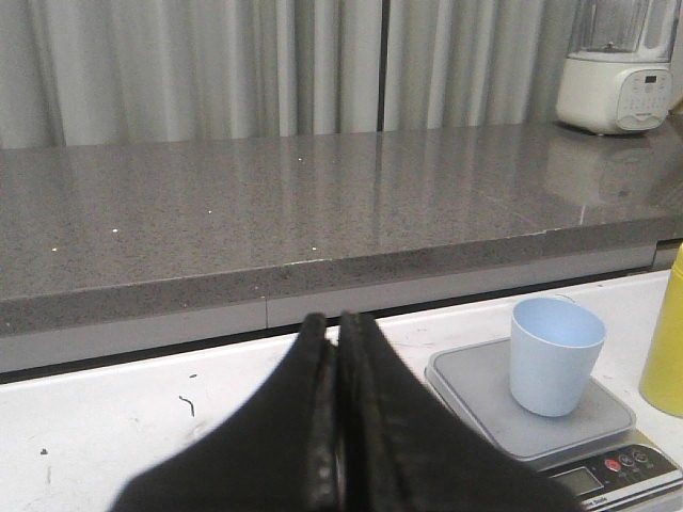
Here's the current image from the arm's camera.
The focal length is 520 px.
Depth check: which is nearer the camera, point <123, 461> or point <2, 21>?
Point <123, 461>.
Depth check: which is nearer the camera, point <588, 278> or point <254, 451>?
Point <254, 451>.
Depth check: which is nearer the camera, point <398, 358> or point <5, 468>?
Point <398, 358>.
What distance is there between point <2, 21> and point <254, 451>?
115.6cm.
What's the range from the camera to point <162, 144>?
110.3cm.
